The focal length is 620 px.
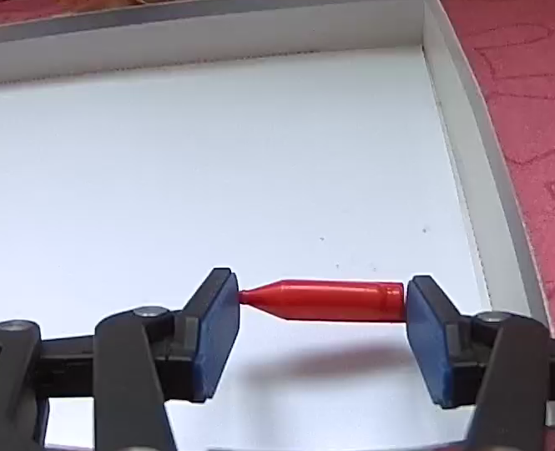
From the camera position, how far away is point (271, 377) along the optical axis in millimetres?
183

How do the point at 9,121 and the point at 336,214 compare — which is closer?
the point at 336,214

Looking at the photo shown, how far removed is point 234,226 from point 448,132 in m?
0.10

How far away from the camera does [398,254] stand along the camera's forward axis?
0.21 meters

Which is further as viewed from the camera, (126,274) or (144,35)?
(144,35)

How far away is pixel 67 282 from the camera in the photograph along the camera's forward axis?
21.8 centimetres

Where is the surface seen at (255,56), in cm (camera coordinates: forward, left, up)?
(30.7, 1.2, 8.5)

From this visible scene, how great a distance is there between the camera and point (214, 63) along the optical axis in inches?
12.15

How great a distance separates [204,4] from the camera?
29.5 cm

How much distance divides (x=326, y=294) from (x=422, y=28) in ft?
0.64

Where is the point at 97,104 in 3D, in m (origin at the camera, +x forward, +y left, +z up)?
(0.297, 0.090, 0.058)

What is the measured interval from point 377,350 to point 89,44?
0.22 meters

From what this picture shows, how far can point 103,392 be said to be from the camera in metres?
0.08

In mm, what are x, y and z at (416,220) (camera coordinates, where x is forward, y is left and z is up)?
(218, -49, 1)

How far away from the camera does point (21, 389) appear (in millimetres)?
75

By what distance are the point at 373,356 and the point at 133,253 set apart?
9.5 cm

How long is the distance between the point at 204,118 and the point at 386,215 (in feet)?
0.33

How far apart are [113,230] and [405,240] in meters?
0.11

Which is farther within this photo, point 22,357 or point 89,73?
point 89,73

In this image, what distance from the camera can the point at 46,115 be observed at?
29.7 centimetres

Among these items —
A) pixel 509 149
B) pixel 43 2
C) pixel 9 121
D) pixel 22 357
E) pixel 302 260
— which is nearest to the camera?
pixel 22 357

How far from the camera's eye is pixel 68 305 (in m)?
0.21

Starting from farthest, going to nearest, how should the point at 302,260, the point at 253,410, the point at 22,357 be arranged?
the point at 302,260 → the point at 253,410 → the point at 22,357
